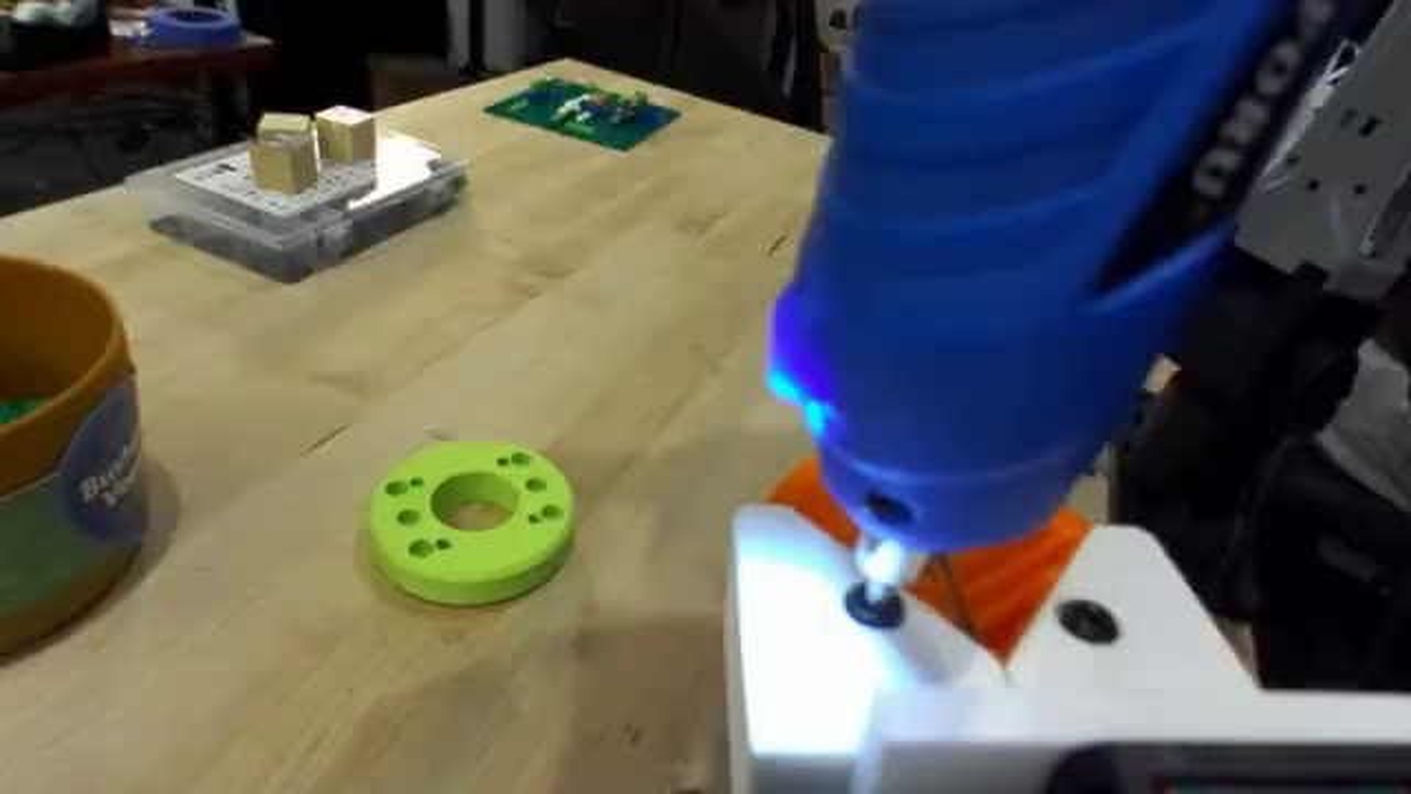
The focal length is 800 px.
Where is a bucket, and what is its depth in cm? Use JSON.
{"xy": [47, 490], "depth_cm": 26.5}
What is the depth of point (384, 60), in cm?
206.1
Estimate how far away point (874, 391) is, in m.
0.111
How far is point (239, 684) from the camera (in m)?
0.288
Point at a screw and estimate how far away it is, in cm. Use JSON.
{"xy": [876, 612], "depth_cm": 10.3}
